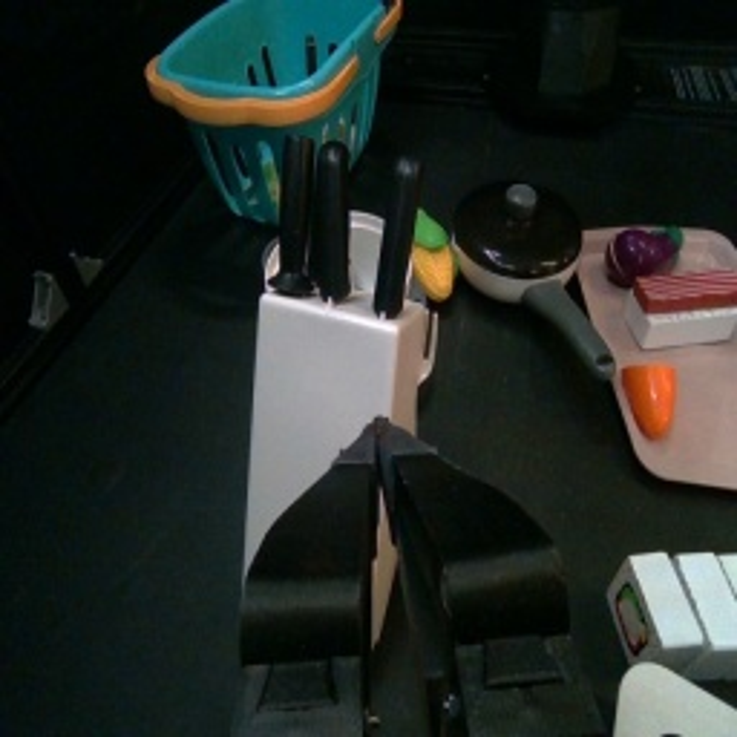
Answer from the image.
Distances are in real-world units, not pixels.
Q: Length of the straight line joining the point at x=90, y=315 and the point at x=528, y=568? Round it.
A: Approximately 50 cm
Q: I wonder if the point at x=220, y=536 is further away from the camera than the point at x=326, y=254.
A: Yes
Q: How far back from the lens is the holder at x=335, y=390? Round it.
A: Approximately 22 cm
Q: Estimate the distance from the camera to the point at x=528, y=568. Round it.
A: Approximately 7 cm
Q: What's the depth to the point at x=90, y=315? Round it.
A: Approximately 46 cm
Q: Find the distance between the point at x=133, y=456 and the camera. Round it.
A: Approximately 36 cm
